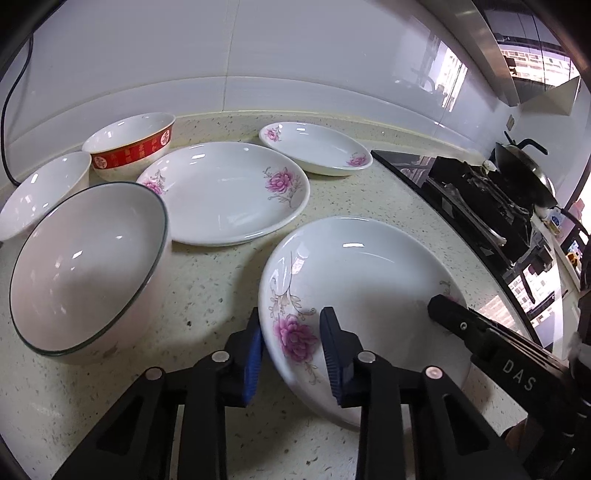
Question: Give the range difference of the spot at pixel 142,135 relative to the spot at pixel 185,258. Answer in centimetres. Leave out the unit.
Answer: 6

Question: Estimate the distance between the camera and the spot at pixel 302,133. Answer in centimetres. Leave out the unit.
Answer: 31

Question: how far away is the spot at pixel 345,332 from the camera in this shot
Answer in centimetres. Leave out the unit.
Answer: 9

Question: Looking at this photo, what's the depth of the spot at pixel 410,162? Answer in centimetres. Leave out the unit.
Answer: 35

Question: Depth of the spot at pixel 396,116 from the viewer? Answer in centimetres. Leave out the unit.
Answer: 40

Question: How much distance separates the camera from the spot at pixel 450,103? Answer in centimetres. Leave out the unit.
Answer: 42

